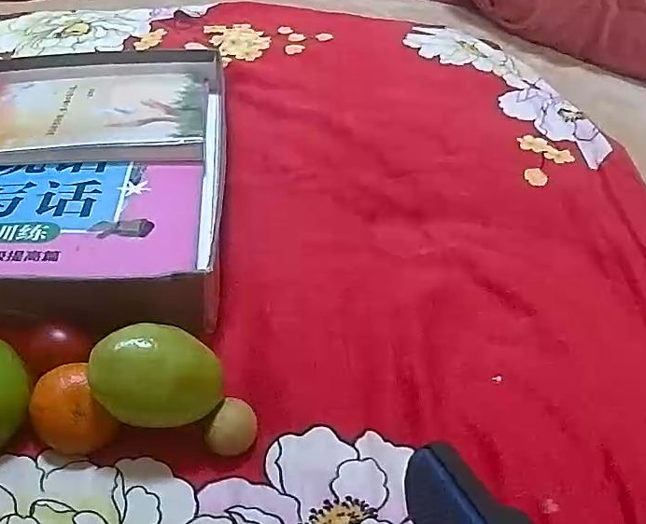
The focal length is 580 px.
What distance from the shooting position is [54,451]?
0.206m

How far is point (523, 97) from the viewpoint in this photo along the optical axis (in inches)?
18.51

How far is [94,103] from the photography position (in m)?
0.416

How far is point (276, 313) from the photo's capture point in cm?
27.0

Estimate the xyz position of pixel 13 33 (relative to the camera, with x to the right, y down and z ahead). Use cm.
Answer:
(-33.2, -26.6, 53.8)

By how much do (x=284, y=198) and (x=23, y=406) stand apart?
7.76 inches

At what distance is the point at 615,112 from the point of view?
0.539m

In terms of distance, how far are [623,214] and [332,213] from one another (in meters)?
0.200

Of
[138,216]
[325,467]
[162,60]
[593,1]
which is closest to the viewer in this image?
[325,467]

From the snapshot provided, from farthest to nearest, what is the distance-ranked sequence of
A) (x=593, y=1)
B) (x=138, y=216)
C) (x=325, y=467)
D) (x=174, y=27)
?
(x=593, y=1), (x=174, y=27), (x=138, y=216), (x=325, y=467)

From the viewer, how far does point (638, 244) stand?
12.74 inches

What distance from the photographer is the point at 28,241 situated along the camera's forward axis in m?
0.290

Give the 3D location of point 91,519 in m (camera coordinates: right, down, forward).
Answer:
(-0.082, 0.097, 0.184)

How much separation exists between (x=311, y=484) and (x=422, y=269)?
0.462ft

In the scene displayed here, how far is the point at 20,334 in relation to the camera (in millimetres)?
244

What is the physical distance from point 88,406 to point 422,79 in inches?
15.55

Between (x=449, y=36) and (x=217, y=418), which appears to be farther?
(x=449, y=36)

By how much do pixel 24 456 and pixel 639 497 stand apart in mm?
264

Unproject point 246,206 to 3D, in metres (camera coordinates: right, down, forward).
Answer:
(-0.044, -0.033, 0.335)

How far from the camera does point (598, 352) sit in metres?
0.265

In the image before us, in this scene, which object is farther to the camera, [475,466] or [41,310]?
[41,310]

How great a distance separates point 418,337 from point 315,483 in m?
0.092

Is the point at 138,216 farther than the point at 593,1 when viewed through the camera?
No
